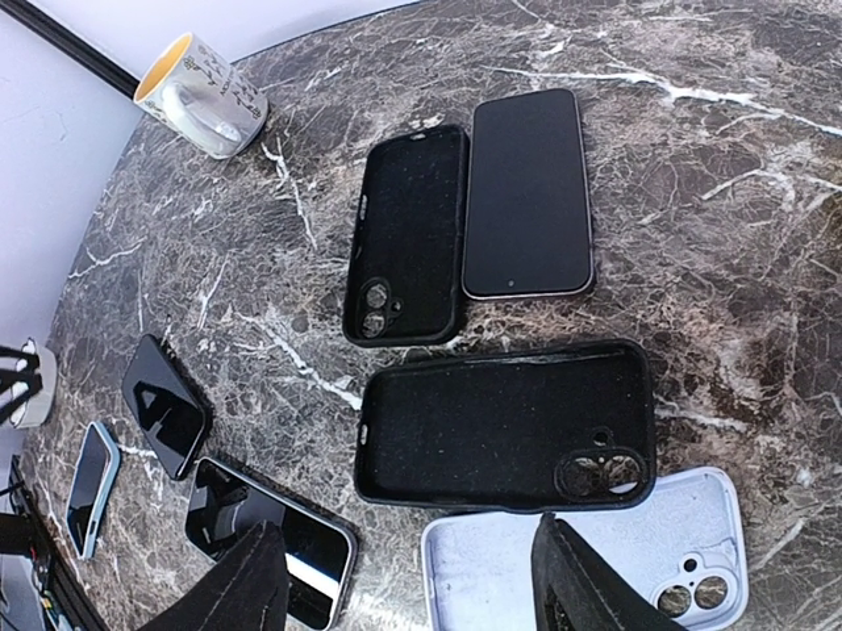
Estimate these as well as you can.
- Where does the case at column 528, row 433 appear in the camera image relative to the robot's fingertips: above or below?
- Above.
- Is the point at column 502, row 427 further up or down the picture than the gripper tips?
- Up.
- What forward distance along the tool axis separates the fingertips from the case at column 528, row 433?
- Roughly 9.4 cm.
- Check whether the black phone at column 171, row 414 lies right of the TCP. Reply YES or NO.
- NO.
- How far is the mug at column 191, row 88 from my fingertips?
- Roughly 40.3 cm.
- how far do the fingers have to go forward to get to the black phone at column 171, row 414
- Roughly 20.6 cm.
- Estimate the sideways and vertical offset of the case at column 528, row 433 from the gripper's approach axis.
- Right: 5.5 cm, down: 4.7 cm.
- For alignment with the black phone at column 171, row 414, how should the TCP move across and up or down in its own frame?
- Left: 20.0 cm, down: 13.2 cm.
